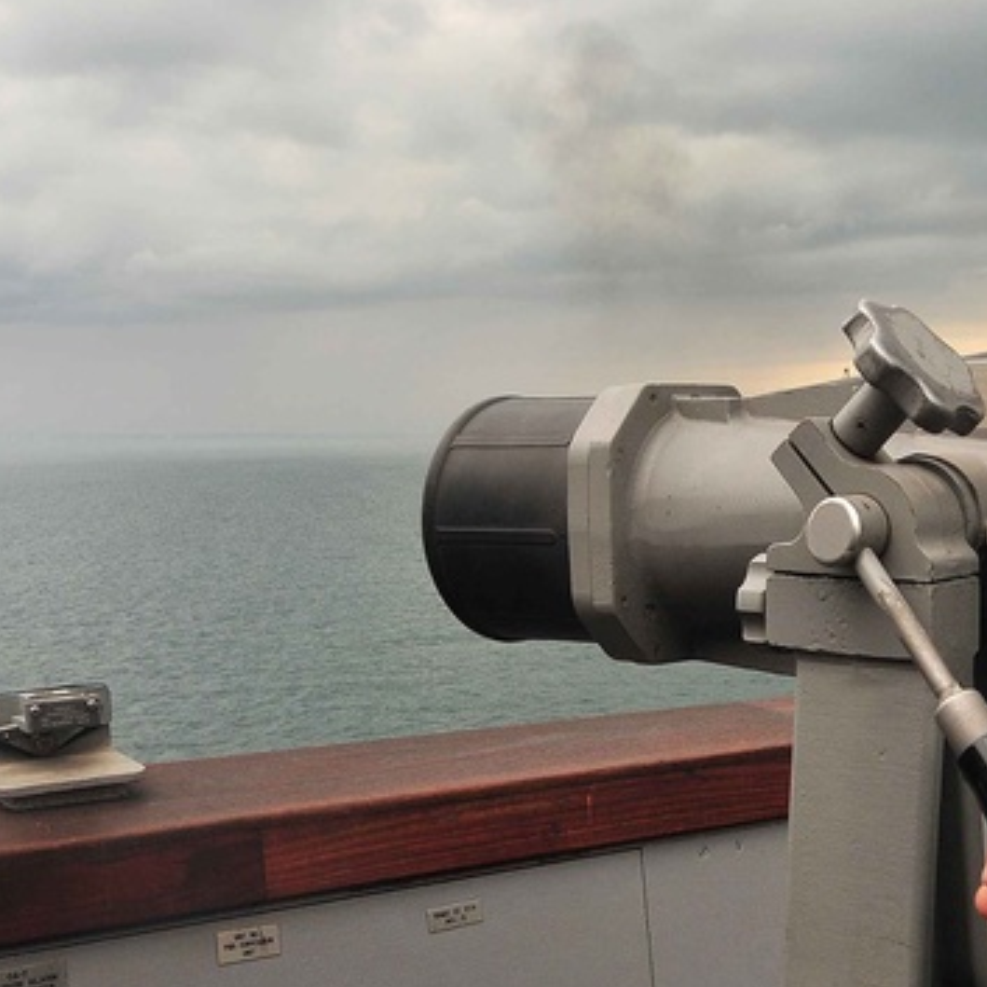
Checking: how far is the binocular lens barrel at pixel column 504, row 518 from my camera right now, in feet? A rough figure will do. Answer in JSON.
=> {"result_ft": 4}
